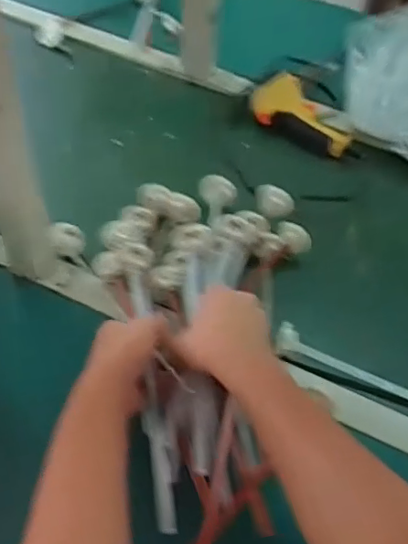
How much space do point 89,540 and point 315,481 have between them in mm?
155

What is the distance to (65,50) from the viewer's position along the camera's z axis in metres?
0.955

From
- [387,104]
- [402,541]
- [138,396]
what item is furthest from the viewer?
[387,104]

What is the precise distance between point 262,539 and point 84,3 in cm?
89.3

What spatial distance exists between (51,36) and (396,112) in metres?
0.560

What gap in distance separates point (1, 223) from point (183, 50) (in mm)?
485

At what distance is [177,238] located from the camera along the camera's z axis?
63.1 centimetres

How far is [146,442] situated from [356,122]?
0.573m

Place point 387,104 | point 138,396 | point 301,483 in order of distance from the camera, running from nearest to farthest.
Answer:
1. point 301,483
2. point 138,396
3. point 387,104

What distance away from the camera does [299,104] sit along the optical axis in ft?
2.742

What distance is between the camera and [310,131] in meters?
0.811

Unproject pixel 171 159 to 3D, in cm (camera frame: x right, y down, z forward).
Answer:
(-5.0, -16.4, 87.7)

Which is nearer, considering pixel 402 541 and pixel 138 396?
pixel 402 541

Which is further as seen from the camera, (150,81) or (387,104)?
(150,81)

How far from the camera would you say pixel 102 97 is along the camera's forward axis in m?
0.947

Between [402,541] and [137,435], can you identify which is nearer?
[402,541]

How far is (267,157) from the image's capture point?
0.847 metres

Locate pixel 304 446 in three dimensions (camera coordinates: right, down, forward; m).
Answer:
(0.070, 0.123, 0.363)

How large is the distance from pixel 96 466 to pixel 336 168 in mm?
570

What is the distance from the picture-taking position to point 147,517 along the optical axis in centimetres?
42.6

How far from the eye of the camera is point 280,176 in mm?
836

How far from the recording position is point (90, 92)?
37.44 inches

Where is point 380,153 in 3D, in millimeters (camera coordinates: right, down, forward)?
(253, -162, 825)
